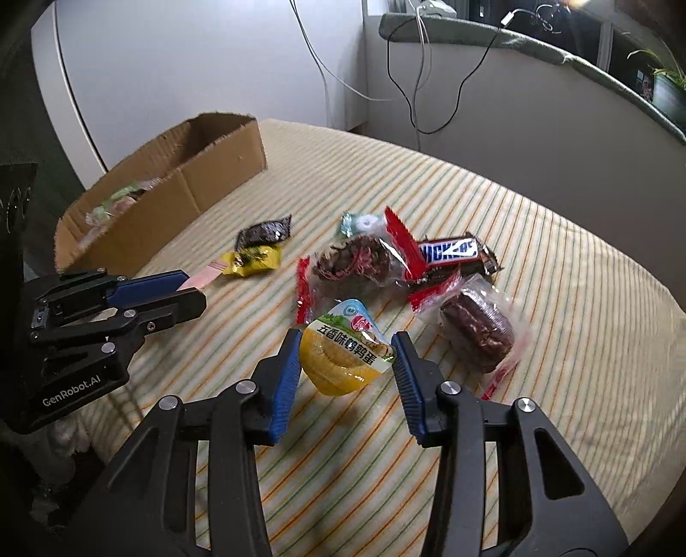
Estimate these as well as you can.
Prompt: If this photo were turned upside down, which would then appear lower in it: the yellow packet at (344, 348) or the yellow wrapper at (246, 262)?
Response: the yellow wrapper

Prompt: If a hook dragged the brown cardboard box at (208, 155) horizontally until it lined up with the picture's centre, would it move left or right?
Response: right

